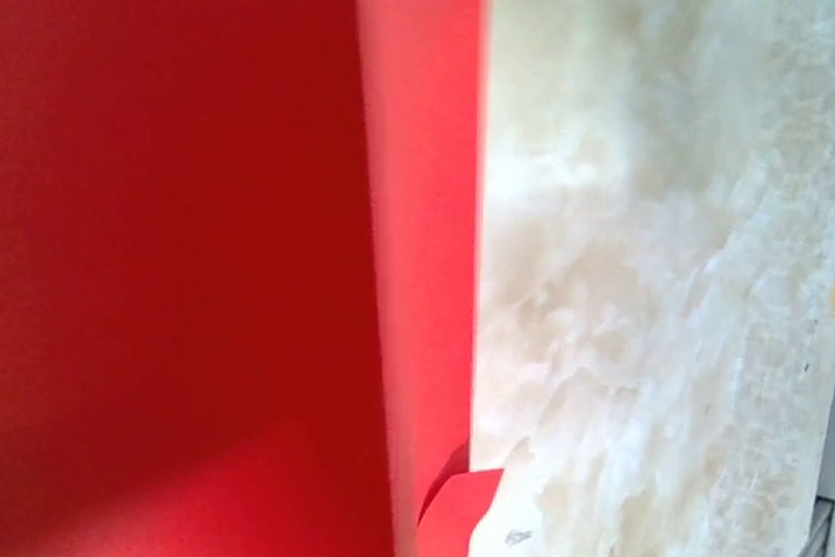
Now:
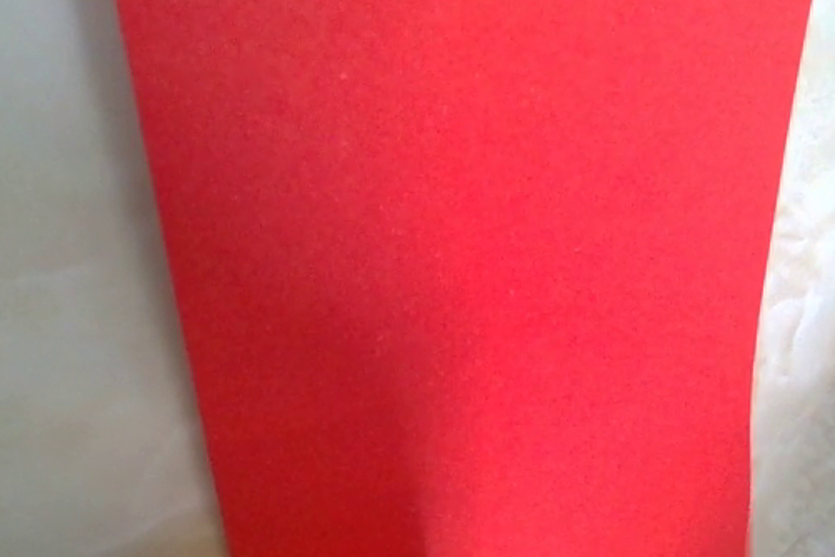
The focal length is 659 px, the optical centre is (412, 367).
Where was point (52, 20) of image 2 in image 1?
out of view
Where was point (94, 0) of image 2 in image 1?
out of view
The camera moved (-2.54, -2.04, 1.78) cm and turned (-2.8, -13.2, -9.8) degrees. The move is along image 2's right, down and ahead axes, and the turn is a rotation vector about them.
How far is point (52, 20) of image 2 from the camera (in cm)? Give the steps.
Match in image 1: out of view, so can't triangulate
Estimated depth ≈ 5.1 cm
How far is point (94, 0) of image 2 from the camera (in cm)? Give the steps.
Match in image 1: out of view, so can't triangulate
Estimated depth ≈ 5.1 cm
